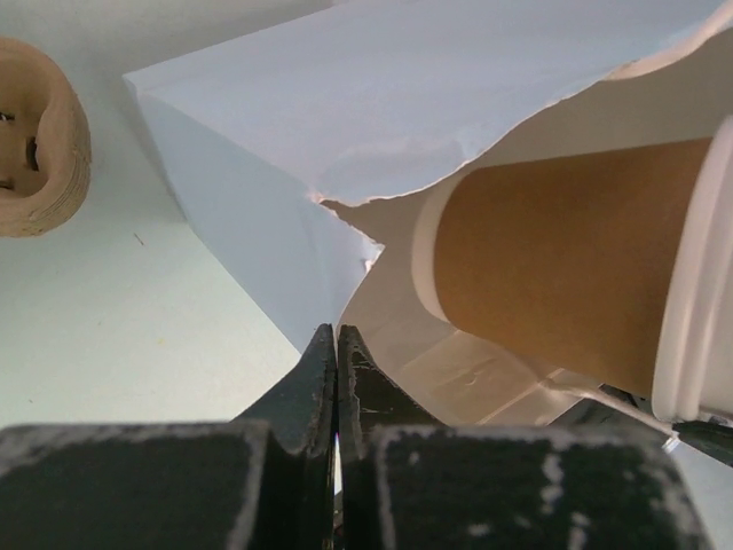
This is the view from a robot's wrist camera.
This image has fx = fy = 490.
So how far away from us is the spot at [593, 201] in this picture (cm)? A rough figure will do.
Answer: about 14 cm
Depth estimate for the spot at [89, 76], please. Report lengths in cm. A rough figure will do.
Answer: about 35 cm
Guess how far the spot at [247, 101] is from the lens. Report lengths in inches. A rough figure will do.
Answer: about 7 in
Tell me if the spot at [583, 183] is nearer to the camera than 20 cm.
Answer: yes
